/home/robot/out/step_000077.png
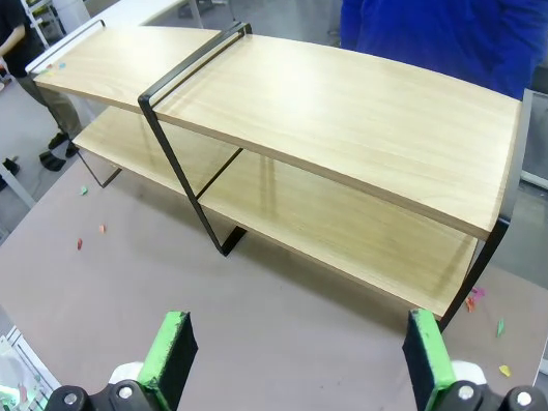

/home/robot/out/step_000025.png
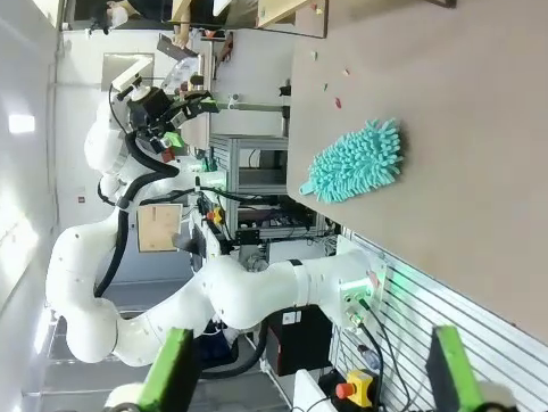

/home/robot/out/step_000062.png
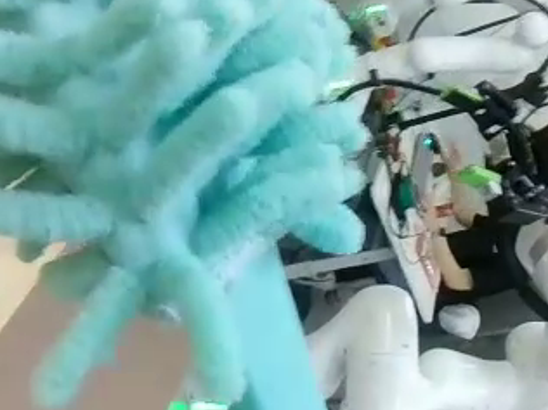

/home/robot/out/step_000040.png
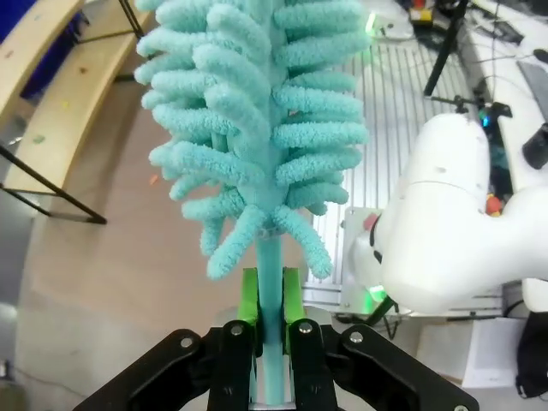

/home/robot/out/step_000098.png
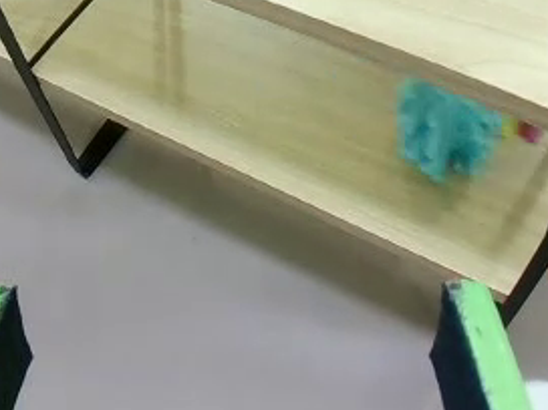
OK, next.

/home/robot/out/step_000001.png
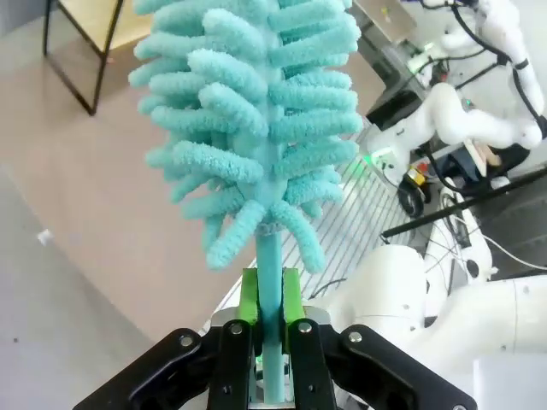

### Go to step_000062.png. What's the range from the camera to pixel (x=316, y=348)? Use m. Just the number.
0.949

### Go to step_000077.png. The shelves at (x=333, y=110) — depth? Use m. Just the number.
0.381

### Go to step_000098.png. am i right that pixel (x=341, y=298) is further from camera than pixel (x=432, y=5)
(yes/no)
Yes

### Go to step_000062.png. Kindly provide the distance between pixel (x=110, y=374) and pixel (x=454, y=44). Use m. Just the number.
1.438

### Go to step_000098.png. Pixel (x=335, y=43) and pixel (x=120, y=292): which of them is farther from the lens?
pixel (x=120, y=292)

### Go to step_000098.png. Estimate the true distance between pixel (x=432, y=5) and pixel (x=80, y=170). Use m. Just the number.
0.448

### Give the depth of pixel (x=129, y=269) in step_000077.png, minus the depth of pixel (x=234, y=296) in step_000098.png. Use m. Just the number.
0.094

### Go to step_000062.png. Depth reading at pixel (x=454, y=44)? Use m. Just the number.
1.758

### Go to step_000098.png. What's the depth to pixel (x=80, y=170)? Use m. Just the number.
0.680

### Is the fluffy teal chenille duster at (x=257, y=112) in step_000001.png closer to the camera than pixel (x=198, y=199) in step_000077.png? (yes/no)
Yes

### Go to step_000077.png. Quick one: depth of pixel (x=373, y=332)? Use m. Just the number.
0.559

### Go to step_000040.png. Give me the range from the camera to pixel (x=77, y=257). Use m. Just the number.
0.565

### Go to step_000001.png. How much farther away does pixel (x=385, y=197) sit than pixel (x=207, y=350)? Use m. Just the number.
1.038

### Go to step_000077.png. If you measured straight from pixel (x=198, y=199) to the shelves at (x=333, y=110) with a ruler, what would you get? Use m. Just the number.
0.284

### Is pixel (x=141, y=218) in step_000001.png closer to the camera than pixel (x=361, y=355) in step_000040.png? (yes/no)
No

